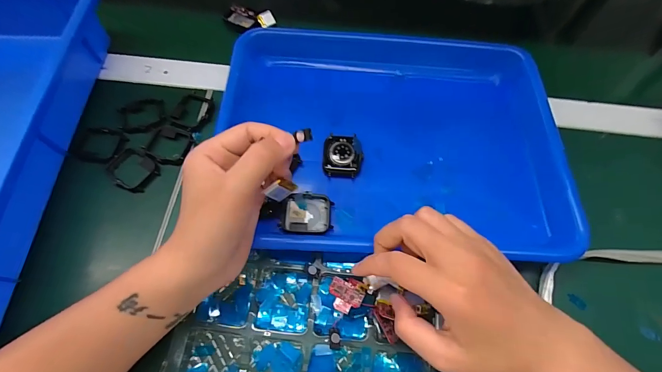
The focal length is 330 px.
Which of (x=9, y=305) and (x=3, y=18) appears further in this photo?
(x=3, y=18)

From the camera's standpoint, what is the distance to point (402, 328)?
22.5 cm

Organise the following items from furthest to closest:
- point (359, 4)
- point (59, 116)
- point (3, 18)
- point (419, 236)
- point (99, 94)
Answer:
point (359, 4), point (3, 18), point (99, 94), point (59, 116), point (419, 236)

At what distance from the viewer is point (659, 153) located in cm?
35.5

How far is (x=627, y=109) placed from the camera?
379 millimetres

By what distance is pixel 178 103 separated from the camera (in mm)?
360

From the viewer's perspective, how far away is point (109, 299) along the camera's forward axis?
0.211 meters

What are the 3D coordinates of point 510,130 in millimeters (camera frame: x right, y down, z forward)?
(184, -56, 336)

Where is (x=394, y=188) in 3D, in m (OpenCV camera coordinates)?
(0.061, 0.002, 0.317)

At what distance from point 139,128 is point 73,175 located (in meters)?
0.078

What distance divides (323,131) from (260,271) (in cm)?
15.1

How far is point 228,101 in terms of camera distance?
316 mm

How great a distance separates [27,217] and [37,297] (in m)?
0.082

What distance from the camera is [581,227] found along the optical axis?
0.913 feet

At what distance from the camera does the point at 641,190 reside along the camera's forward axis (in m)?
0.373

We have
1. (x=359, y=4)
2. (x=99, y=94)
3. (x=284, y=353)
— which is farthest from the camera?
(x=359, y=4)

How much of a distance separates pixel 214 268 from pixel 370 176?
6.70 inches

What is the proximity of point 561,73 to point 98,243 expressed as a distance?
65.62 inches

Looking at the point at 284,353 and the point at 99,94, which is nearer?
the point at 284,353

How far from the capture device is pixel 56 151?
31.5 centimetres

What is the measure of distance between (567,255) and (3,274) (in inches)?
18.16

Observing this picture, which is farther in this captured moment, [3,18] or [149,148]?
[3,18]

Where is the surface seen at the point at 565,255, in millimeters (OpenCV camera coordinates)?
(199, 59, 279)
